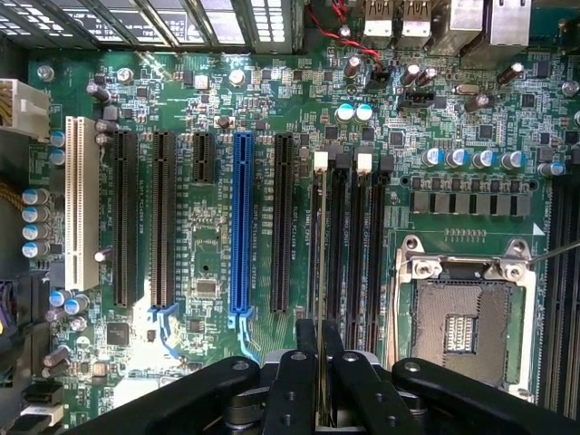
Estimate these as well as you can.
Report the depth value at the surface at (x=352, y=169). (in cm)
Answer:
18.1 centimetres
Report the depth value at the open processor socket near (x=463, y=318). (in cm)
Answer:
18.5 centimetres
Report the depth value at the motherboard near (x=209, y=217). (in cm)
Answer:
18.7 centimetres
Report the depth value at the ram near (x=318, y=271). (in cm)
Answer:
18.6 centimetres
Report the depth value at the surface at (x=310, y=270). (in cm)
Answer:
18.7 centimetres
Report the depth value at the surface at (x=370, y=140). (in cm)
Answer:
18.3 centimetres
